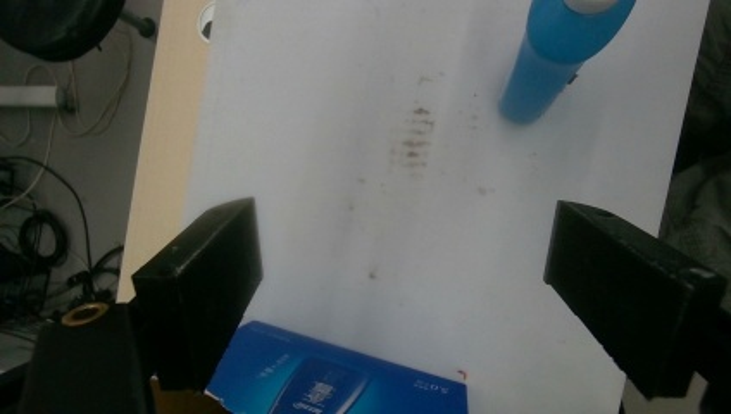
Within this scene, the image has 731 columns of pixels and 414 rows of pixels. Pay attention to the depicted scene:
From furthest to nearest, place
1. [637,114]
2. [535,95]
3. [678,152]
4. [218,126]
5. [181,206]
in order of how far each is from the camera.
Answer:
[678,152] > [181,206] > [218,126] > [637,114] > [535,95]

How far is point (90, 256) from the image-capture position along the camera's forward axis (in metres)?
1.289

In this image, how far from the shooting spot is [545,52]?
223 mm

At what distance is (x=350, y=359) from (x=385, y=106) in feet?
0.872

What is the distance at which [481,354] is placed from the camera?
37.6cm

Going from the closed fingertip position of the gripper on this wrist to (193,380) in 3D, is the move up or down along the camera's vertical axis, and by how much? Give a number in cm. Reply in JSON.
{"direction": "down", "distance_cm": 2.6}

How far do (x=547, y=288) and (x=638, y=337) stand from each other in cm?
32.1

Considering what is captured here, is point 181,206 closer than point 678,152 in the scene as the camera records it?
Yes

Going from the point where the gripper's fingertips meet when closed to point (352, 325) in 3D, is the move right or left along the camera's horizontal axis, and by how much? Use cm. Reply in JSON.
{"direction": "left", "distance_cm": 2.4}

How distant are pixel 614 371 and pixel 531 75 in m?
0.289

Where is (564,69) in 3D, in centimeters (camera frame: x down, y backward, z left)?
(-8.6, -23.3, -12.4)

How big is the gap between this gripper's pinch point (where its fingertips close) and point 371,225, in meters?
0.287

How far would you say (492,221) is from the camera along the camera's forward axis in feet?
1.228

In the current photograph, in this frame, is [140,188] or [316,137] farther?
[140,188]

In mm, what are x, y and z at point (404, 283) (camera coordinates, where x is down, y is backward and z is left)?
(80, -393, -40)

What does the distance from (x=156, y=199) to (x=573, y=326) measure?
0.505 metres

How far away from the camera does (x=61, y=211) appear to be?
1.313 m

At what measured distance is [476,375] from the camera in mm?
377

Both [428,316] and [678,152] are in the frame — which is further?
[678,152]

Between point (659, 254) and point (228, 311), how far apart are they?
0.289 feet

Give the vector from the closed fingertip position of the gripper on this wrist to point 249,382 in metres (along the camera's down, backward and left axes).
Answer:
(0.136, -0.193, 0.106)

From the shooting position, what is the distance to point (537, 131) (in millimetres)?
366

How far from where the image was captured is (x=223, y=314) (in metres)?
0.081

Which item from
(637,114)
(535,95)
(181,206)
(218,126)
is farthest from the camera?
(181,206)

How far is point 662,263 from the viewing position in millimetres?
67

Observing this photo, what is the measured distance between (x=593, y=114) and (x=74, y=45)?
905 millimetres

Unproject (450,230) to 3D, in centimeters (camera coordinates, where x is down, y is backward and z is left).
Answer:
(2.3, -38.3, -8.7)
